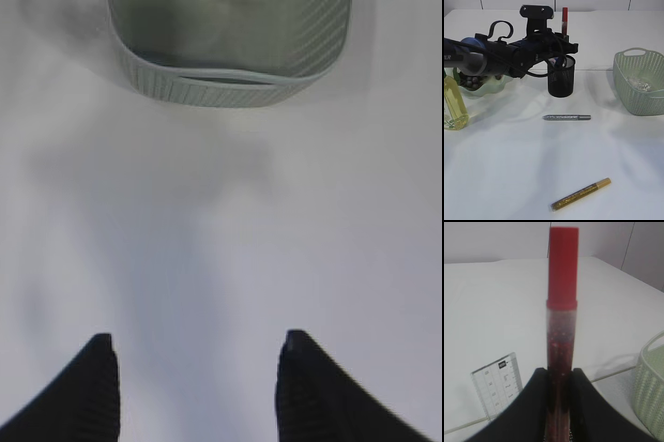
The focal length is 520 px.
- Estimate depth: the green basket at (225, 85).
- I'd say 0.323 m.
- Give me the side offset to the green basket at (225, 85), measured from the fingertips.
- It's 0.023 m right.
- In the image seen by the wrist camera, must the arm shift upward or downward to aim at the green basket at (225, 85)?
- I'd say up.
